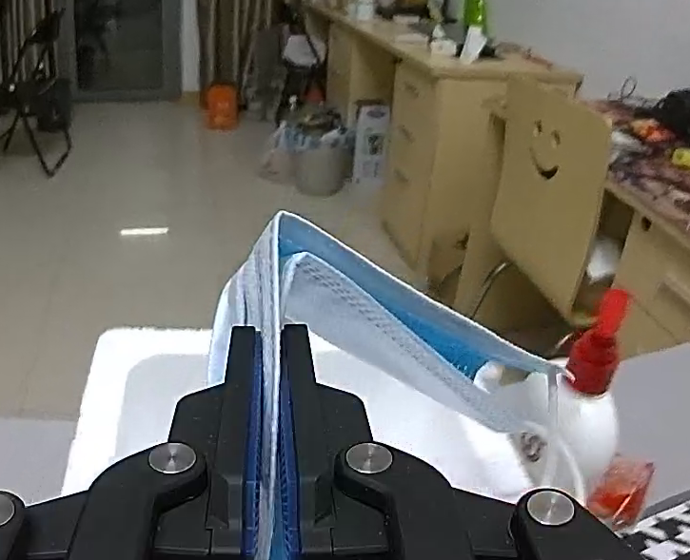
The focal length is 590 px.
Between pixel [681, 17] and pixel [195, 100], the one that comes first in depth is pixel [681, 17].
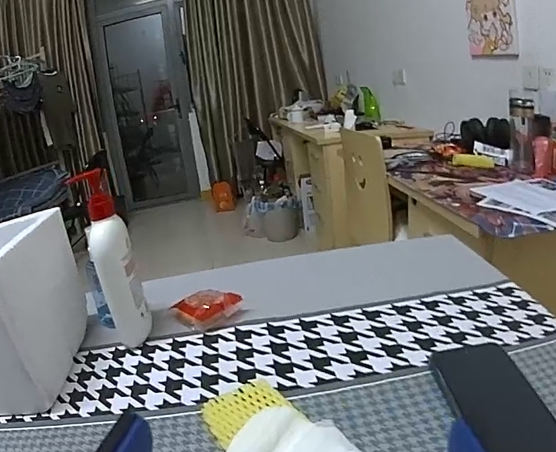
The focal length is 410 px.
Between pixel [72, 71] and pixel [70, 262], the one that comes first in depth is pixel [70, 262].
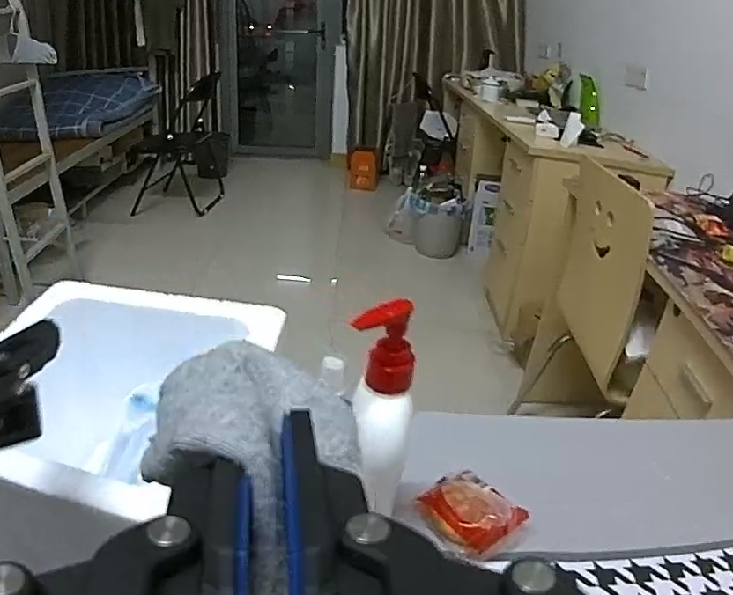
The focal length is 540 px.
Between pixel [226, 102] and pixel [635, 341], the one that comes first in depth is pixel [635, 341].
